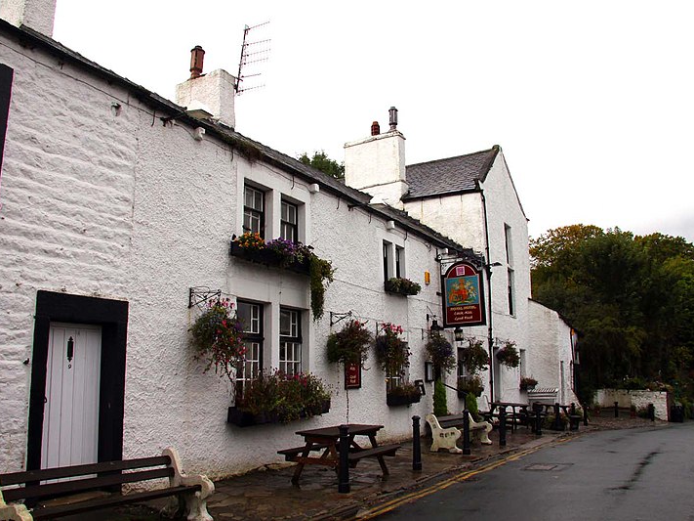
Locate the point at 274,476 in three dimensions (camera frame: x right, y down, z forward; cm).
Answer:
(-118, 353, 1028)

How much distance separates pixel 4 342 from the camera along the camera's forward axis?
23.4ft

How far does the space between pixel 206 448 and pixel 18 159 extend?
4.91 m

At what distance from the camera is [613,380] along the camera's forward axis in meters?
33.0

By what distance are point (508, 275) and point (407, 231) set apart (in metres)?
8.83

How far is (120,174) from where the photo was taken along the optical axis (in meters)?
8.80

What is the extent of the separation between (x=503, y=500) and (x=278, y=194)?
6.73 metres

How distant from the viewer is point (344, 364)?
43.5 ft

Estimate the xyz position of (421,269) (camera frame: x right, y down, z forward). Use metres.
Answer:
(2.12, 0.25, 17.87)

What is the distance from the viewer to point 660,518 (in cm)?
727

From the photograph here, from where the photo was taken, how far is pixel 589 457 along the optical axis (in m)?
13.1

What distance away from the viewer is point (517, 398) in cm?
2356

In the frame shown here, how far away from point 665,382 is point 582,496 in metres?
31.2

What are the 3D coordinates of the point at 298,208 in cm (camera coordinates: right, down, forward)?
(-100, -106, 1285)

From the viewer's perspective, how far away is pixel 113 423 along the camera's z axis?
26.8ft

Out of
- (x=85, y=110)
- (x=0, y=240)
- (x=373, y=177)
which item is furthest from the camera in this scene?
(x=373, y=177)

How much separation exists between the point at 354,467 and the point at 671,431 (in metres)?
15.1

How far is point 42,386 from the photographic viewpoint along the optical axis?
7443mm

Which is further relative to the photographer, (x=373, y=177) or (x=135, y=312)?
(x=373, y=177)

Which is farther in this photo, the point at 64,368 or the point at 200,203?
the point at 200,203

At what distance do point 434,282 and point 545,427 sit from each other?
6.47m

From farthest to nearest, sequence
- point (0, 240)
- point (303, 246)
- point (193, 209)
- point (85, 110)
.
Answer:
point (303, 246), point (193, 209), point (85, 110), point (0, 240)

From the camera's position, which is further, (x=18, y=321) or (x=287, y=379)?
(x=287, y=379)
